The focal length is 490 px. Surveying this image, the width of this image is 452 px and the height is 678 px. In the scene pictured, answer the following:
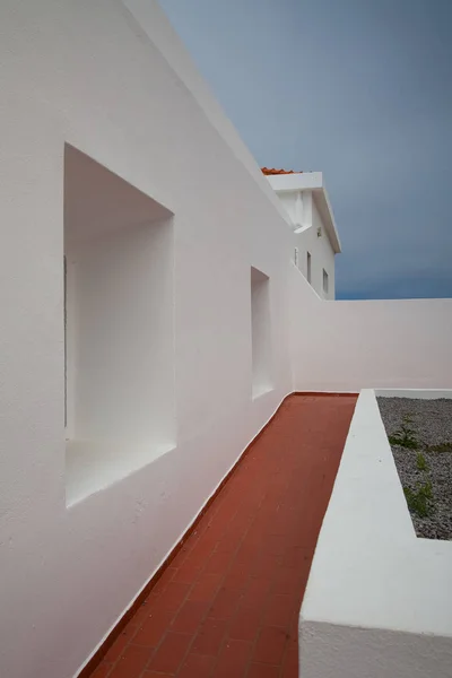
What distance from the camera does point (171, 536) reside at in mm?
3512

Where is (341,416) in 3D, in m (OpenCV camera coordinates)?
(1.81, 1.21, 7.67)

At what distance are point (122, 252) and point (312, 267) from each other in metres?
10.1

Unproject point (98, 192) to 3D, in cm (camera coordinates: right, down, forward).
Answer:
(-77, -89, 299)

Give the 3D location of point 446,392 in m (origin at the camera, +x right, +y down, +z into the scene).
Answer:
(3.73, 0.91, 8.29)

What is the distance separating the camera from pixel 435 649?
1.36 m

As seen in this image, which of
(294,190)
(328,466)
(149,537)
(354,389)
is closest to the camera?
(149,537)

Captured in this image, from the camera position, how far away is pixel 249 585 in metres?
3.16

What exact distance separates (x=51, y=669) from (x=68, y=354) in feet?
7.26

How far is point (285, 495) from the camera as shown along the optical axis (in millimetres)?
4598

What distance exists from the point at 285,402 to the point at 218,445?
422cm

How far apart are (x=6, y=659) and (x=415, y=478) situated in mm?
2757

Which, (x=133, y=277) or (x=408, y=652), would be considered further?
(x=133, y=277)

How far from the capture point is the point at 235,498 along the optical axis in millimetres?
4559

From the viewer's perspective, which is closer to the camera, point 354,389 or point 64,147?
point 64,147

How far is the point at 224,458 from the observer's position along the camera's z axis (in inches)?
191

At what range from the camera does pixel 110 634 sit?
2629mm

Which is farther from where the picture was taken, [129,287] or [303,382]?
[303,382]

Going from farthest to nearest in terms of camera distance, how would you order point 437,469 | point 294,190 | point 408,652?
1. point 294,190
2. point 437,469
3. point 408,652

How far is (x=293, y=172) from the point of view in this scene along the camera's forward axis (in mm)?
13008

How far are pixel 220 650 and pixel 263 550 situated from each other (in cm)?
108

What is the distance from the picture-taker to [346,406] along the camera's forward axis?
27.8ft

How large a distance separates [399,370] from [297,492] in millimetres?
5748
